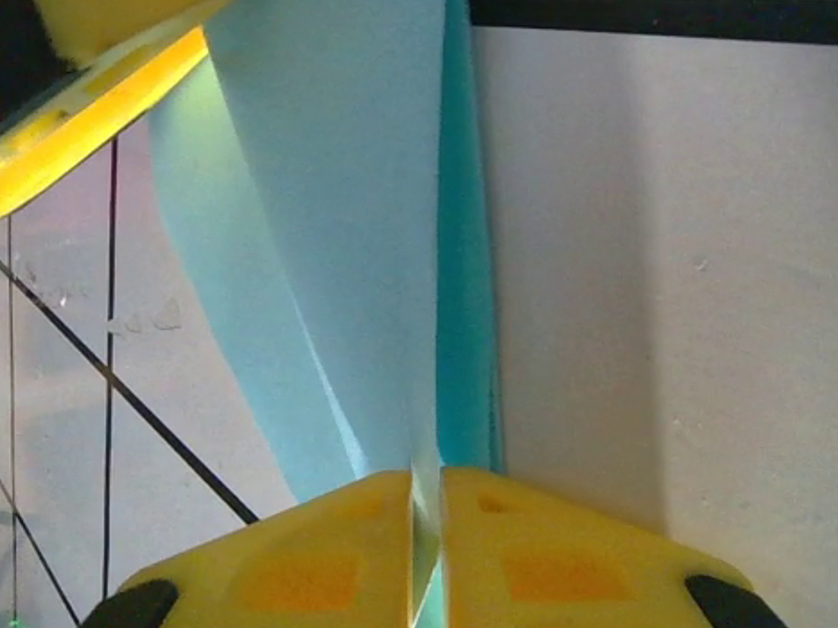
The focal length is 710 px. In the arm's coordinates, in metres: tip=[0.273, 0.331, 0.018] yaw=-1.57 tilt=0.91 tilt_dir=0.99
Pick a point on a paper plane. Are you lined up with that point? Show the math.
Paper plane: pixel (359, 165)
Where the gripper would land if it went straight down: (466, 490)
Error right in the image ≈ -0.012 m
Error up in the image ≈ 0.046 m
Image right, in the arm's axes = (cos(yaw), sin(yaw)) = (cos(-1.57), sin(-1.57)) = (0.001, -1.000)
Image up, in the arm's axes = (-sin(yaw), cos(yaw)) = (1.000, 0.001)
Move = error right * image right + error up * image up = -0.012 * (0.001, -1.000) + 0.046 * (1.000, 0.001) = (0.046, 0.012) m
Target = tip + move = (0.273, 0.331) + (0.046, 0.012) = (0.319, 0.343) m
Distance to move = sqrt(0.046^2 + 0.012^2) = 0.048 m
Lined up (within 0.02 m)? 0.048 >= 0.02, so no
